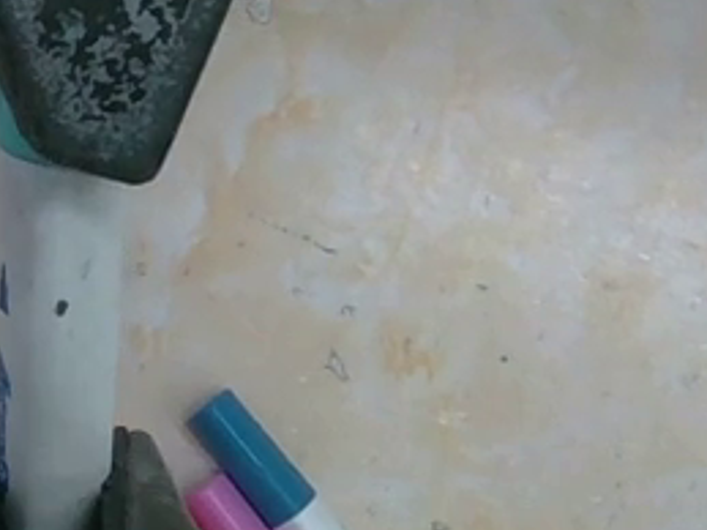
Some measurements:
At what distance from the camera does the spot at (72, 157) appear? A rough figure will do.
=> 10 centimetres or so.
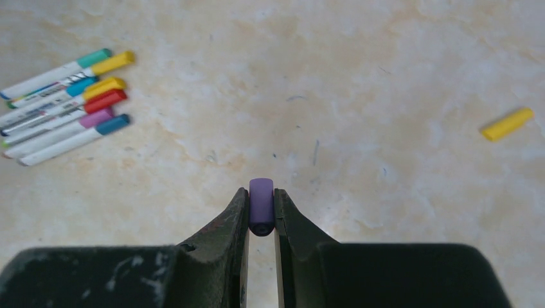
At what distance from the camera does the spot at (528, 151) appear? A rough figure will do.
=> 25 centimetres or so.
